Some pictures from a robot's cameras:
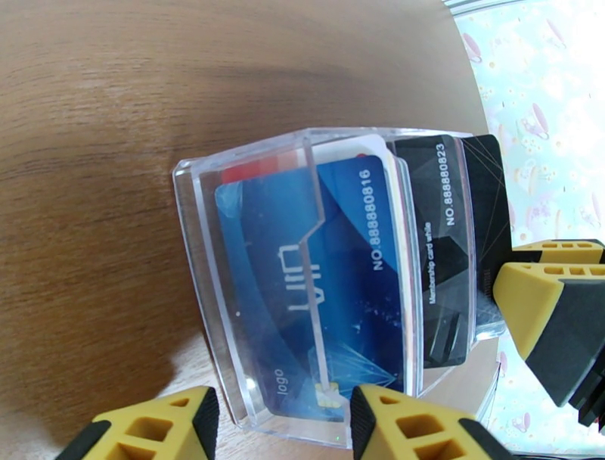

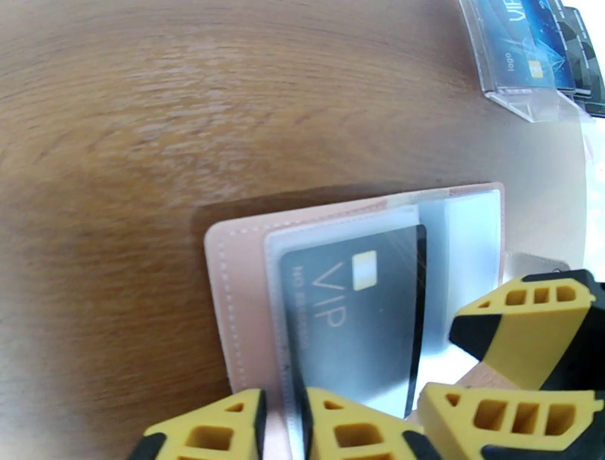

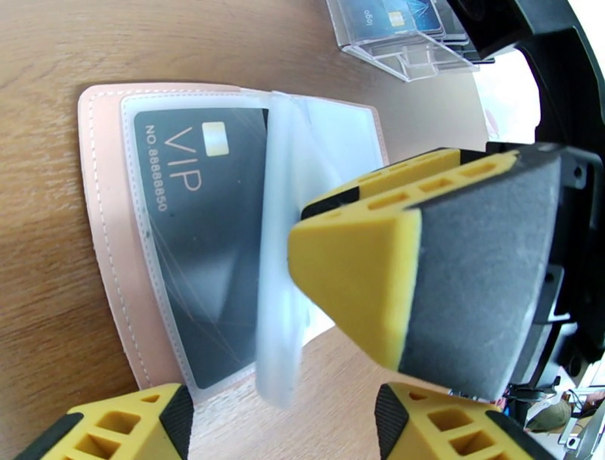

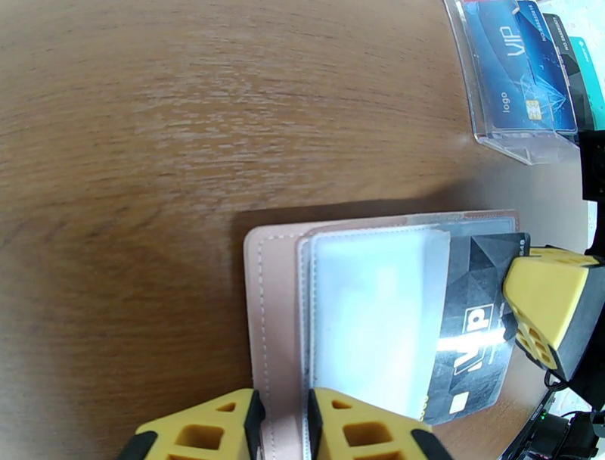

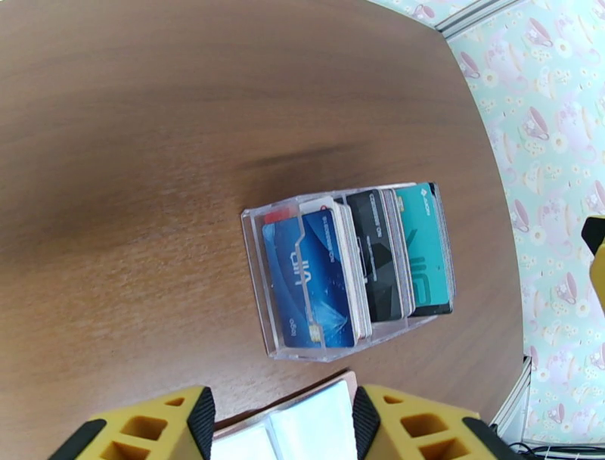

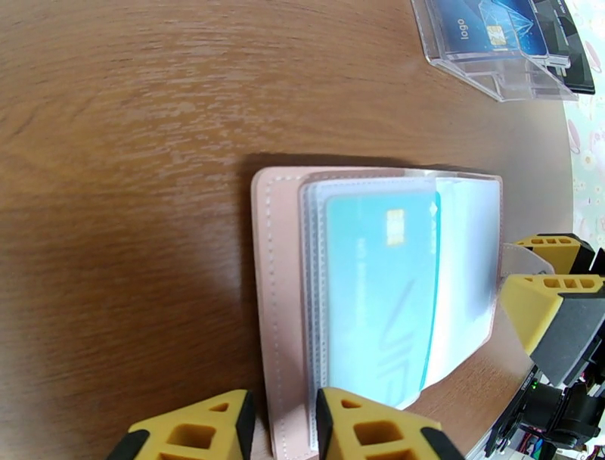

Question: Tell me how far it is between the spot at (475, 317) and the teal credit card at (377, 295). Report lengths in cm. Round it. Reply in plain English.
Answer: That's roughly 9 centimetres.

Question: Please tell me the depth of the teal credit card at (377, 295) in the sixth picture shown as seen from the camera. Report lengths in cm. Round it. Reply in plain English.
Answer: Depth: 10 centimetres.

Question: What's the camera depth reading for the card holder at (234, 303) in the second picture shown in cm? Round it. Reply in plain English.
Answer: Roughly 8 centimetres from the viewpoint.

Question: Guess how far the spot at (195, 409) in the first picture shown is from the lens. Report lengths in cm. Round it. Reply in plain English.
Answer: Its depth is about 7 centimetres.

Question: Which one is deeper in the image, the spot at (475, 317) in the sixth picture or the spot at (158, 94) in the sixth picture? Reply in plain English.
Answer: The spot at (475, 317) in the sixth picture sits farther back.

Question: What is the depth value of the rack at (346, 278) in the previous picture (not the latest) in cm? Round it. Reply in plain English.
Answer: It's about 18 centimetres away.

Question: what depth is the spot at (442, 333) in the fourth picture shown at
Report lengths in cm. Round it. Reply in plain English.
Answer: About 10 centimetres.

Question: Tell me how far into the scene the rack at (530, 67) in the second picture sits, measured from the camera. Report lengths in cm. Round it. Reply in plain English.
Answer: Maybe 12 centimetres.

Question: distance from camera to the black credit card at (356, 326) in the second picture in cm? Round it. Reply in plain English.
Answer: 10 centimetres from the camera.

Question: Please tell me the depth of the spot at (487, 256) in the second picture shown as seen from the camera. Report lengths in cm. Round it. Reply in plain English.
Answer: Depth: 14 centimetres.

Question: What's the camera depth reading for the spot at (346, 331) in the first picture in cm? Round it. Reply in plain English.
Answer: About 8 centimetres from the camera.

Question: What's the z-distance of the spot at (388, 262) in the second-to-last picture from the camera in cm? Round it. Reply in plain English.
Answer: Around 19 centimetres.

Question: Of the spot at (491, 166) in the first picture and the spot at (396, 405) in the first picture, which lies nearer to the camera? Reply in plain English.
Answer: The spot at (396, 405) in the first picture.

